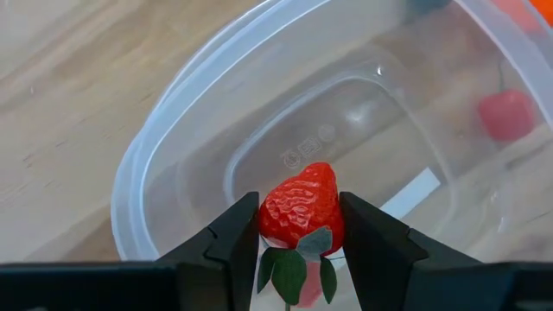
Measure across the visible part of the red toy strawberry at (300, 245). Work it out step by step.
True size ≈ 4.0 cm
Edge pixels: (300, 173), (300, 290)
Size in pixels = 290 - 173 = 117 px
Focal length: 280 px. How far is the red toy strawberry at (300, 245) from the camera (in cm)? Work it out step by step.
Depth = focal length · true size / size in pixels = 280 · 4.0 / 117 = 9.6 cm
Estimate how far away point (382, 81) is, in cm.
14.2
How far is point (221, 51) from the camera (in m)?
0.137
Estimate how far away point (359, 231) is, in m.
0.084
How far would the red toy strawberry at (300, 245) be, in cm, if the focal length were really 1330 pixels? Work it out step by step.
Depth = focal length · true size / size in pixels = 1330 · 4.0 / 117 = 45.5 cm
